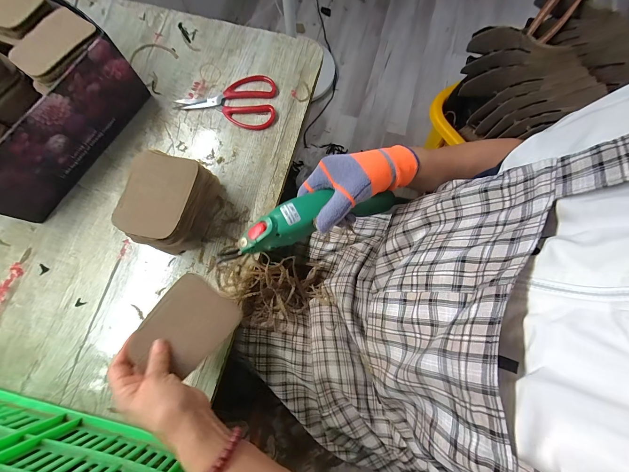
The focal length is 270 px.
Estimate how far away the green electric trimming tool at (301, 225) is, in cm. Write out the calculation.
Edge pixels: (217, 262), (402, 198)
Physical size across the line of sight ≈ 22.9 cm
Size in pixels = √((402 - 217)² + (262 - 198)²) = 196 px
Depth = focal length · physical size / size in pixels = 270 · 22.9 / 196 = 31.5 cm
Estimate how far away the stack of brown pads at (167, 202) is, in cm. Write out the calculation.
Edge pixels: (187, 158), (153, 247)
Physical size across the line of sight ≈ 14.6 cm
Size in pixels = √((187 - 153)² + (247 - 158)²) = 95 px
Depth = focal length · physical size / size in pixels = 270 · 14.6 / 95 = 41.5 cm
